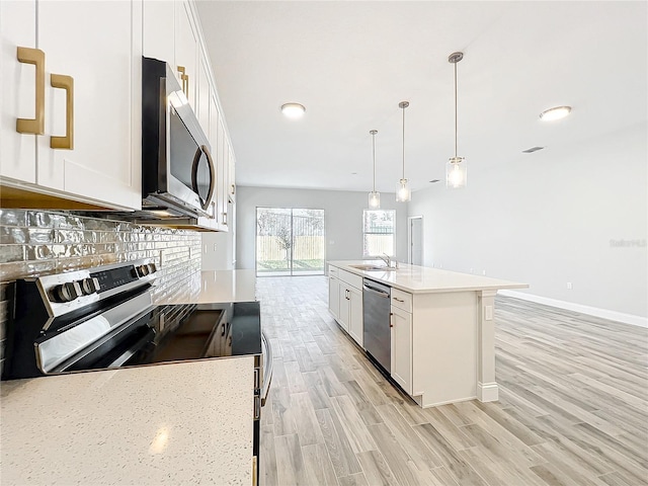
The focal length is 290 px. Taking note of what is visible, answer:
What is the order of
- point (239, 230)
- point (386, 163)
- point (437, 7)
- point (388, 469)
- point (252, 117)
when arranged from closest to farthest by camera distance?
point (388, 469) < point (437, 7) < point (252, 117) < point (386, 163) < point (239, 230)

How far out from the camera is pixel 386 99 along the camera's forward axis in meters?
3.11

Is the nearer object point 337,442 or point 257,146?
point 337,442

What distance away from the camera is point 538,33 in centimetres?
215

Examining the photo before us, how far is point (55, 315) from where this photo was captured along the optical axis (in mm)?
771

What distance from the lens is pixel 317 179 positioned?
7500 millimetres

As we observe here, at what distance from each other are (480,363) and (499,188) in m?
5.25

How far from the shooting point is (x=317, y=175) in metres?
7.02

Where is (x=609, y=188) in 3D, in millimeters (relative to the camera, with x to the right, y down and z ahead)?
(4296, -817, 4430)

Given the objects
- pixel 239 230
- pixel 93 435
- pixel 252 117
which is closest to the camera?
pixel 93 435

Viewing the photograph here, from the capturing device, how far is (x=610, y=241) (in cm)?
439

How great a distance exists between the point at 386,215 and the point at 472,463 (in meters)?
8.75

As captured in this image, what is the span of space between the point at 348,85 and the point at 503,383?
300 centimetres

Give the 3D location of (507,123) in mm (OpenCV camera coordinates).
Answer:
(2404, -1569, 3844)

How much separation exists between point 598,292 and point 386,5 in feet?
17.0

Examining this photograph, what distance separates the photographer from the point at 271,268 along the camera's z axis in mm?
8828

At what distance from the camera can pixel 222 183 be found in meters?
2.48

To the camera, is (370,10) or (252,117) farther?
(252,117)

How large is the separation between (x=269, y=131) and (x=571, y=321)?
514 cm

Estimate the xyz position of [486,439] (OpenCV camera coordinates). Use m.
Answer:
(0.98, 1.19, 1.78)

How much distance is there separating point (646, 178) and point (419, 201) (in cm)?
554

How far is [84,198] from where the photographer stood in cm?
58

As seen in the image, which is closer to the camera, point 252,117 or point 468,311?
point 468,311
